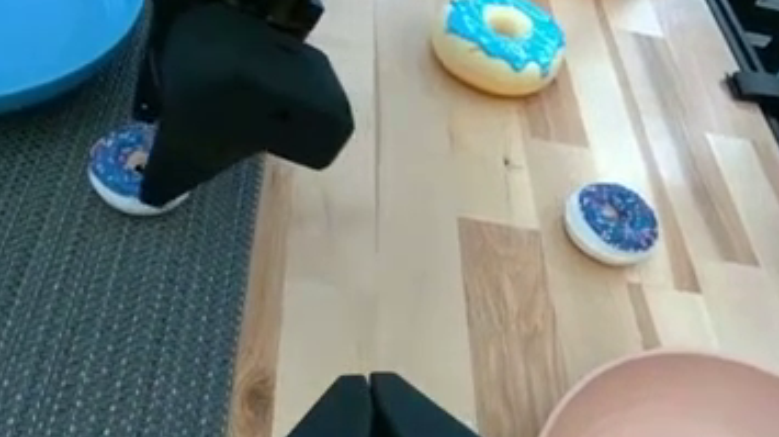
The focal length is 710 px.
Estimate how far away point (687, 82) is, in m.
0.493
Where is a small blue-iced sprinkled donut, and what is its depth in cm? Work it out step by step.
Pixel: (501, 40)
Endpoints: (441, 13), (557, 71)
Size in pixels = √((557 - 441)² + (71 - 13)²) = 130 px
Physical size ≈ 7.9 cm
Depth = focal length · physical size / size in pixels = 710 · 7.9 / 130 = 43.1 cm
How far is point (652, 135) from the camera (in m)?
0.450
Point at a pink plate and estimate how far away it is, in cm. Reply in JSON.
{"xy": [670, 409], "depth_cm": 31.7}
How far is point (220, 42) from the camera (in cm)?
22.8
